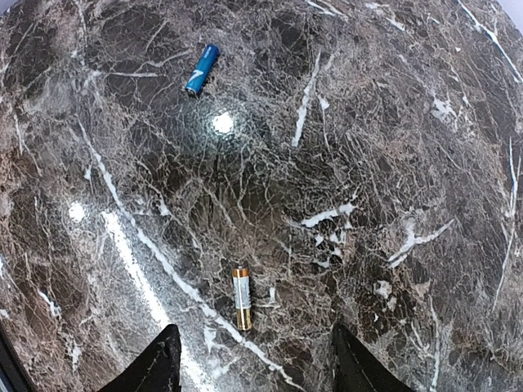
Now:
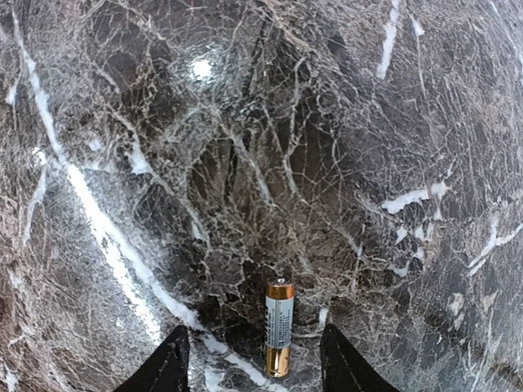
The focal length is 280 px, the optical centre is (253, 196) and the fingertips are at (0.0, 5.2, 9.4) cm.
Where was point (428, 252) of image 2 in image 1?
[345, 251]
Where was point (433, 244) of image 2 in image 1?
[348, 245]
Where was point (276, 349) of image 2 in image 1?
[241, 309]
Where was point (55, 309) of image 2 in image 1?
[116, 295]
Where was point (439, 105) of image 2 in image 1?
[341, 153]
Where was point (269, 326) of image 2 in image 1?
[235, 294]
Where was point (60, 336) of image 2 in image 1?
[117, 312]
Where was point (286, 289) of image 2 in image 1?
[242, 271]
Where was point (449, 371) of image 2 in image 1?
[399, 348]
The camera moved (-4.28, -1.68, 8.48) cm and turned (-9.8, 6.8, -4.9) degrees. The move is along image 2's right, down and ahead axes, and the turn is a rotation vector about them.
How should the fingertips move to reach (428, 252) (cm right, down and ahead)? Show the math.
Same point in image 1: (345, 251)
Lens distortion: too large to triangulate
Estimated depth: about 11.2 cm
Right of the camera: about 8.2 cm
Down from the camera: about 2.6 cm
From the fingertips = (right, down, depth) - fingertips = (8.2, 2.6, 11.2) - (0.0, 5.2, 9.4) = (8.2, -2.6, 1.8) cm
Between the fingers? no
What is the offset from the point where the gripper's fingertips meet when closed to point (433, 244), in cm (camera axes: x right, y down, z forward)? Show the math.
Same point in image 1: (348, 245)
Lens distortion: too large to triangulate
Estimated depth: about 11.2 cm
Right of the camera: about 8.4 cm
Down from the camera: about 2.2 cm
From the fingertips = (right, down, depth) - fingertips = (8.4, 2.2, 11.2) - (0.0, 5.2, 9.4) = (8.4, -3.0, 1.8) cm
Between the fingers? no
